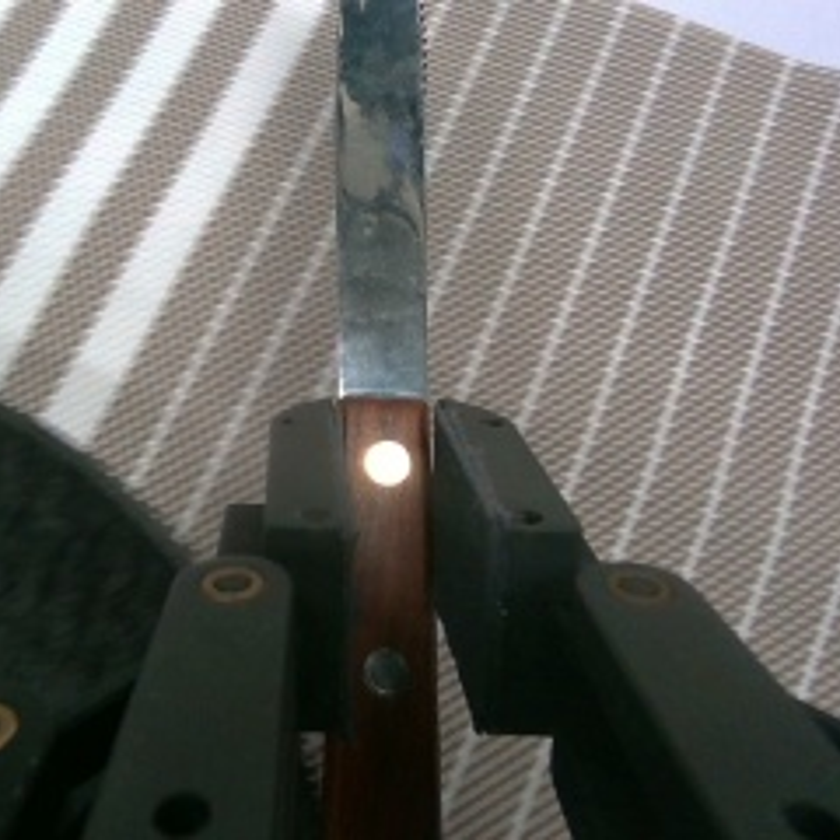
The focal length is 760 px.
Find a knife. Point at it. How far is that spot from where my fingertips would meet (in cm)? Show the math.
Where the fingertips would meet: at (373, 463), depth: about 11.2 cm
Knife: at (383, 757), depth: about 8.4 cm
Forward = object depth - fingertip depth = 8.4 - 11.2 = -2.8 cm
Right of the fingertips: about -0.1 cm
Down from the fingertips: about 3.1 cm
Total distance = sqrt(forward^2 + right^2 + down^2) = sqrt((-2.8)^2 + (-0.1)^2 + 3.1^2) = 4.2 cm
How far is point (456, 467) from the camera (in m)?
0.086
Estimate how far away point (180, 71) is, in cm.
17.3
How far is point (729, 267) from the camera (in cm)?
15.8
